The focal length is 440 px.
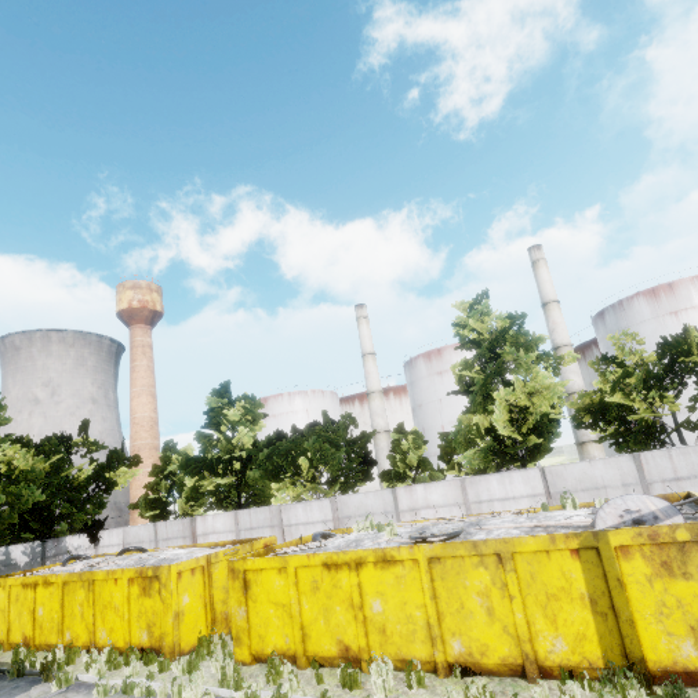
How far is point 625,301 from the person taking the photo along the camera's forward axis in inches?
1649

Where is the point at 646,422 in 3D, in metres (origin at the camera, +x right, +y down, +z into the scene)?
(11.89, 3.02, 17.21)

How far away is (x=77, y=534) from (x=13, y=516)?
7.61 meters

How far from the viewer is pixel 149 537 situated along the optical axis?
24.1 metres

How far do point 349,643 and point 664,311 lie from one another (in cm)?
4205

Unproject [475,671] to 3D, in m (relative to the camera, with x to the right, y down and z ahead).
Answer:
(2.61, 6.66, 8.68)

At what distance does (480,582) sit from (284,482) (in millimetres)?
15037

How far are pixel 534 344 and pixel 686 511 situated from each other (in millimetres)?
9673

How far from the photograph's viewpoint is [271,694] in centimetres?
913

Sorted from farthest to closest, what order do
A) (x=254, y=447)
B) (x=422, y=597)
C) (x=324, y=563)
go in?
(x=254, y=447) > (x=324, y=563) > (x=422, y=597)

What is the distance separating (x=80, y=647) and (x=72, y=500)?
1234 cm

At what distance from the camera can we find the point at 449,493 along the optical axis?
16.7 meters

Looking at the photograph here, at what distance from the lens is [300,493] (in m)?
21.9

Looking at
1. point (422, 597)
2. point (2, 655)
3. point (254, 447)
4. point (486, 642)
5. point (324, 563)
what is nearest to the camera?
point (486, 642)

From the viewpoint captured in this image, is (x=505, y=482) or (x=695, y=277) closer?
(x=505, y=482)

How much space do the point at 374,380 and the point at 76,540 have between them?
33.6 m

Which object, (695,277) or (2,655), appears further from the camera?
(695,277)

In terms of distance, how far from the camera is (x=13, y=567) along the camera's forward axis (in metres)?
22.6

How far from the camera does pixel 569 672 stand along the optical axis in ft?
25.7

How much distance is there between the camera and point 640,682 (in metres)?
7.08

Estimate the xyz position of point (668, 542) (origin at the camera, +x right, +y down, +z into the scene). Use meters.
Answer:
(5.65, 3.45, 7.49)

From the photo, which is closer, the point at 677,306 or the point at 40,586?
the point at 40,586

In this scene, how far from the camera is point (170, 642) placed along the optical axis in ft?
41.4
